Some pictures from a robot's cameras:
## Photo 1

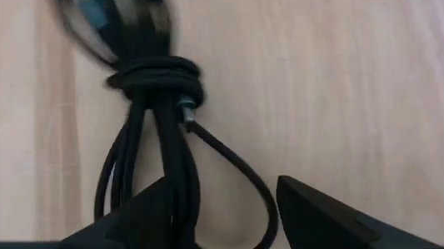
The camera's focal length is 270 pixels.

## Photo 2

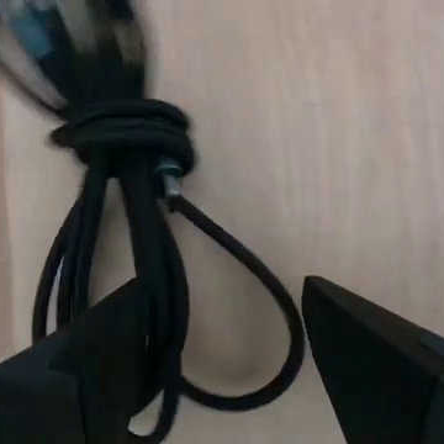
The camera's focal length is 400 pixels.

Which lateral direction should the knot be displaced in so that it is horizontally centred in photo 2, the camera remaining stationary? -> right
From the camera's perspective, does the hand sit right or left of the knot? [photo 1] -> right
